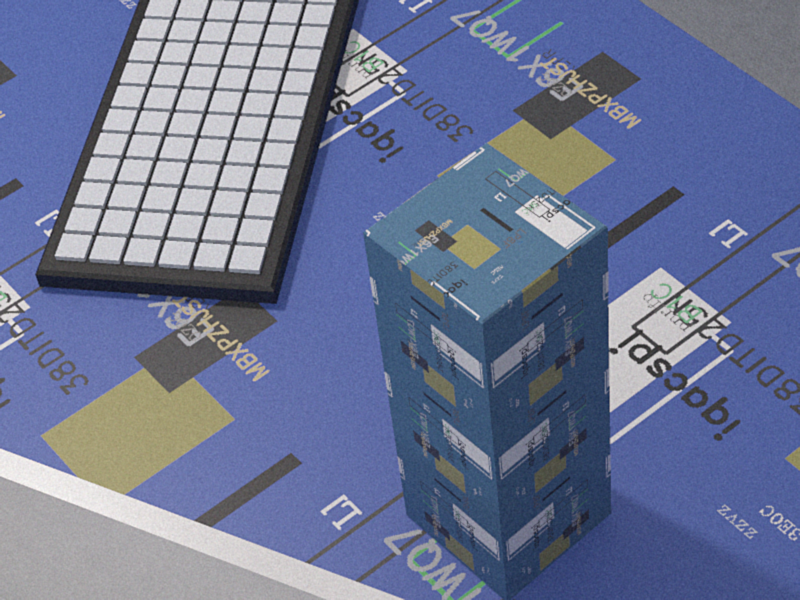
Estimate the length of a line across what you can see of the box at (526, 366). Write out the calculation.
Physical size ≈ 9.7 cm
Opposite edges: (387, 388), (608, 354)
Apparent size = sqrt((608 - 387)^2 + (388 - 354)^2) = 224 px
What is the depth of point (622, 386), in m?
0.963
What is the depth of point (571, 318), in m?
0.784
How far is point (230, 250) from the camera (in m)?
1.027
